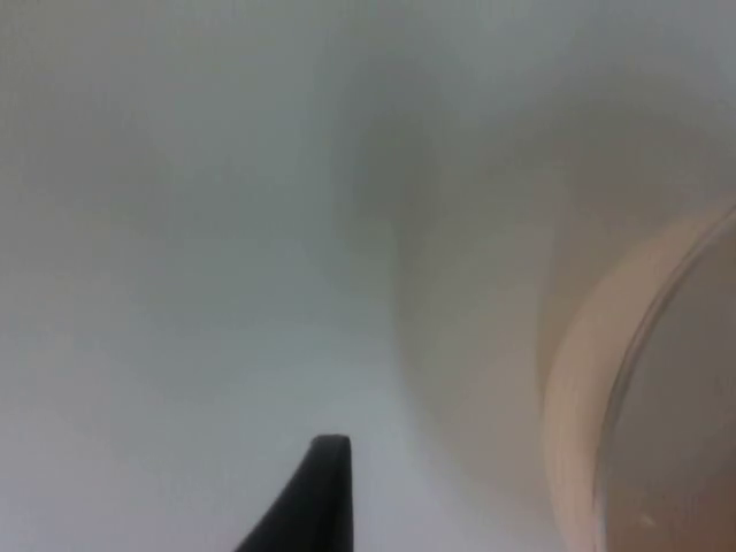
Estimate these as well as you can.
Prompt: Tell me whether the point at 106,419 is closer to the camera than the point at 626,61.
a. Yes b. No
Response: a

